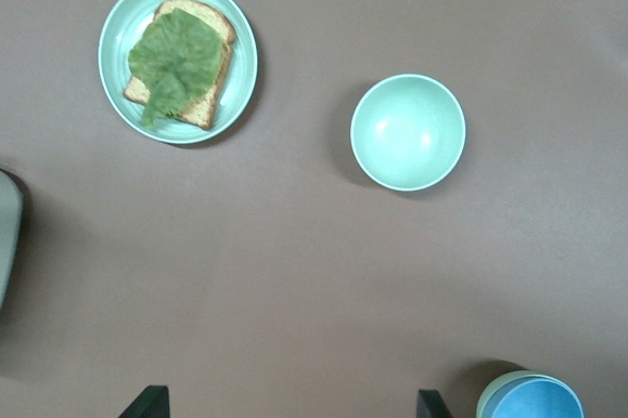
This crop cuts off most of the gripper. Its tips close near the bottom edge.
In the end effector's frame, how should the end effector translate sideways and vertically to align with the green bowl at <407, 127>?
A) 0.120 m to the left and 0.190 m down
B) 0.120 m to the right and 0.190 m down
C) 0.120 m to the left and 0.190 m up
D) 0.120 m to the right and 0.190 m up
D
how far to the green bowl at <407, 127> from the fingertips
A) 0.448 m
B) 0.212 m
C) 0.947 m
A
